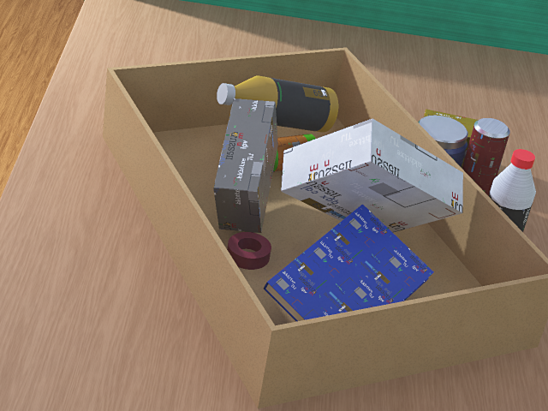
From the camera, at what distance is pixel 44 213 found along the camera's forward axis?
63.42 inches

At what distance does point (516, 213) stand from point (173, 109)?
0.552m

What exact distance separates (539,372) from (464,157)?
44.8cm

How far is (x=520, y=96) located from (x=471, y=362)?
751mm

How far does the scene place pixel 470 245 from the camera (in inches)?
63.84

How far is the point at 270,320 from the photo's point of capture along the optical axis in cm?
130.6

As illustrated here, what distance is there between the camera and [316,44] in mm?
2148

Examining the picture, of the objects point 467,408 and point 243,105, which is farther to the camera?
point 243,105

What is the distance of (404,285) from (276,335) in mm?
263

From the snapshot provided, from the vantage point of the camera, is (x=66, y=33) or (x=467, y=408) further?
(x=66, y=33)

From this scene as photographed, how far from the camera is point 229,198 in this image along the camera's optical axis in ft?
5.155

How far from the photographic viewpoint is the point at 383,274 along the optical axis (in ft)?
4.920

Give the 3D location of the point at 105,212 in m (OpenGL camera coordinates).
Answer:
(-0.234, -0.010, -1.632)

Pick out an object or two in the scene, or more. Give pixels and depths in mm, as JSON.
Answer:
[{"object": "box", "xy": [247, 165], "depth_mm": 1579}]

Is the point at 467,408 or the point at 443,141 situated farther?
the point at 443,141

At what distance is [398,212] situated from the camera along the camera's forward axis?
1581mm

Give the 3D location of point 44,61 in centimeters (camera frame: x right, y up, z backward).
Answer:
(-70.2, 44.1, -358.0)

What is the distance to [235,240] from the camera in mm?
1585
